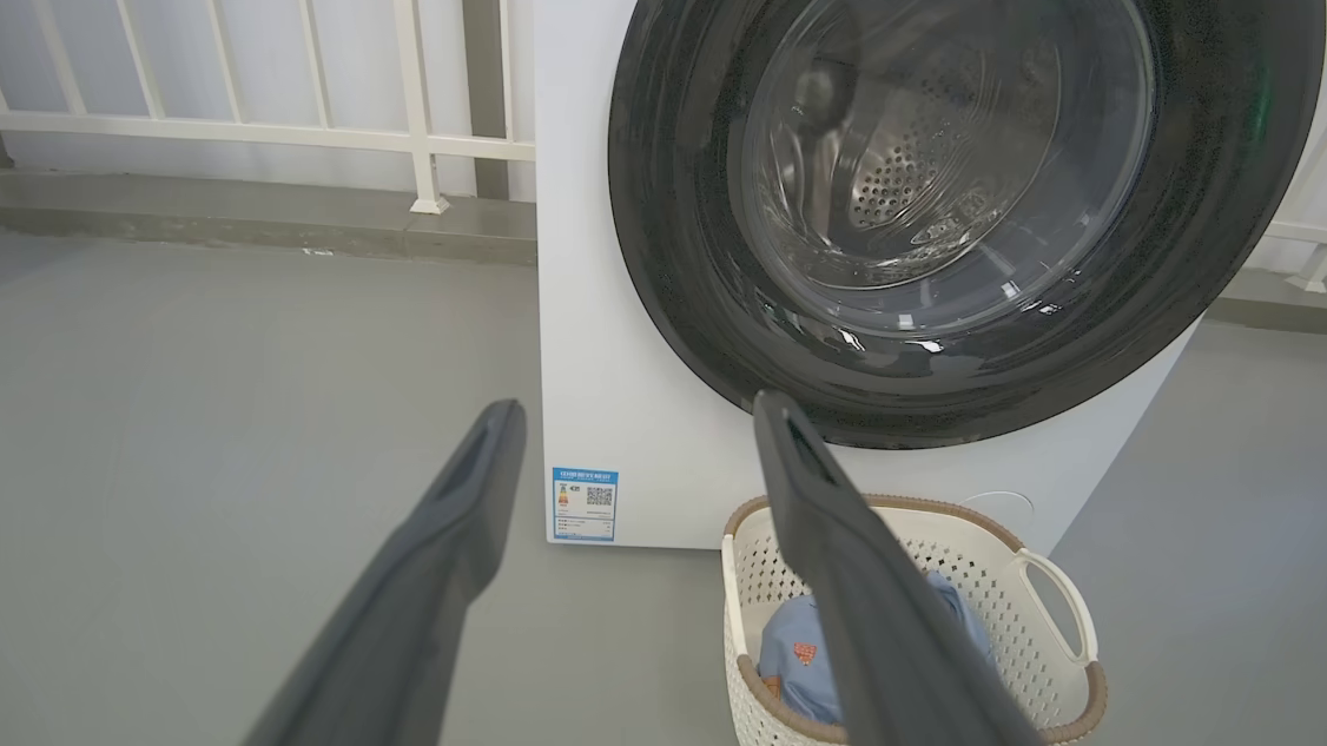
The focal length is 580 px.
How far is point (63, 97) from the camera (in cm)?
115.3
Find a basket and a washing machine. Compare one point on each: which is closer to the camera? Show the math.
Basket: at (958, 543), depth ≈ 56.5 cm
Washing machine: at (926, 117), depth ≈ 44.8 cm
Depths: 44.8 < 56.5
Answer: washing machine
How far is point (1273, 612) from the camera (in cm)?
62.9
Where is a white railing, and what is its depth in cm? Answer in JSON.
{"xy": [105, 125], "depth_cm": 117.5}
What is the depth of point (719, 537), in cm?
62.1
